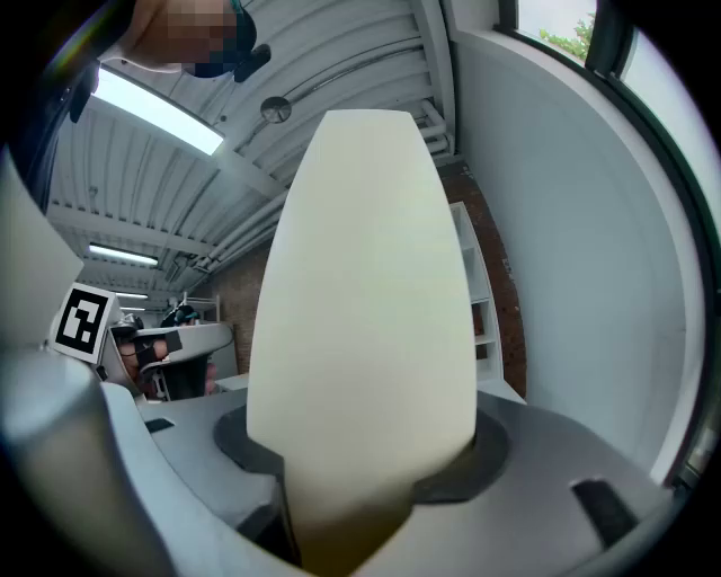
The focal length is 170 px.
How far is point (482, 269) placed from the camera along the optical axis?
899 mm

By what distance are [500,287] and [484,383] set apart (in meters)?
0.731

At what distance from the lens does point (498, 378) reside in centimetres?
79.4

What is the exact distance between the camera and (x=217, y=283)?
2.734 metres

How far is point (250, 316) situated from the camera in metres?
2.158

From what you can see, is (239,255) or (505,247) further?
(239,255)

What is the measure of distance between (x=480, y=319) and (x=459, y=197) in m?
1.073

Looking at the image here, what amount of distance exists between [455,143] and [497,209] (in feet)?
3.055

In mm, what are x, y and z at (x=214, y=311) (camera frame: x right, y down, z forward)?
(-2793, 435, 2647)

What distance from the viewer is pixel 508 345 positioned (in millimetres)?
1026

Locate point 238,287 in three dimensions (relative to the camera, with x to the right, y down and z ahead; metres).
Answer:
(-1.962, -0.014, 2.381)

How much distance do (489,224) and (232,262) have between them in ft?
11.913

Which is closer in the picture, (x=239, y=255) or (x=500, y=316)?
(x=500, y=316)

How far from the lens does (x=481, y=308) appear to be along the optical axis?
3.460ft

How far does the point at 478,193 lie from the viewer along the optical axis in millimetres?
1246

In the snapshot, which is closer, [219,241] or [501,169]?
[501,169]

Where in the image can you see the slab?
(362, 317)

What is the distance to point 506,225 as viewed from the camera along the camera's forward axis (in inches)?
39.76
